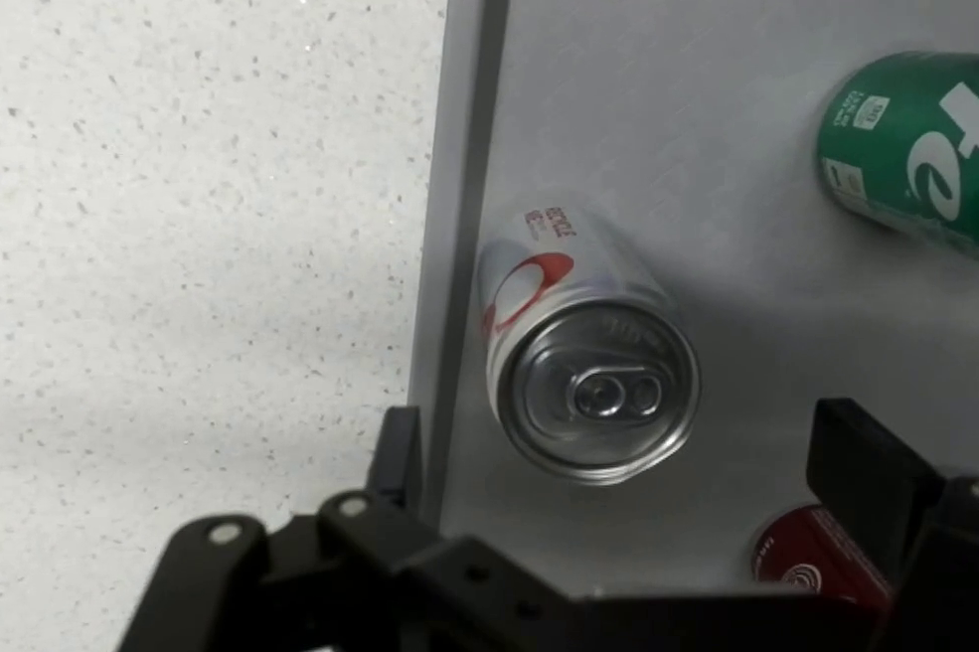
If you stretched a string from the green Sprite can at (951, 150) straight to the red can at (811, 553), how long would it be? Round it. 18 cm
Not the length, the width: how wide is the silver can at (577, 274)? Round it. 5 cm
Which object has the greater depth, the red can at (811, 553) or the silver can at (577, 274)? the red can
